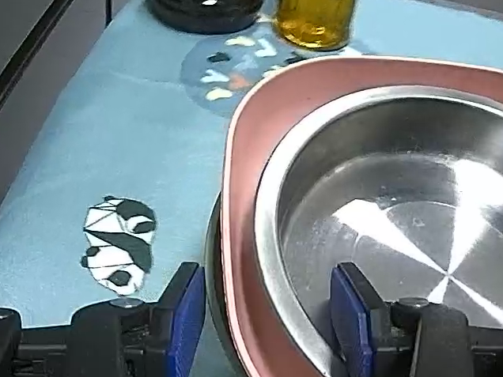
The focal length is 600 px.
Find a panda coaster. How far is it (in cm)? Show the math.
Pixel: (119, 241)
Endpoints: (88, 243), (152, 249)
Span in pixels = sqrt((152 - 88)**2 + (249 - 243)**2) = 64 px
Actual span ~ 2.9 cm
Distance from the camera = focal length * actual span / span in pixels = 600 * 2.9 / 64 = 27.2 cm
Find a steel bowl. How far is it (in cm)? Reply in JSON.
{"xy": [454, 210], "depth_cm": 19.7}
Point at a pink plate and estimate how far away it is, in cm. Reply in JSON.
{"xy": [244, 155], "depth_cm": 16.9}
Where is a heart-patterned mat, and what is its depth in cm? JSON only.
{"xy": [223, 72], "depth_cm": 35.6}
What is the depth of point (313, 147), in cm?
17.7
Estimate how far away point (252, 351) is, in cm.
13.2
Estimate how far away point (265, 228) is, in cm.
14.6
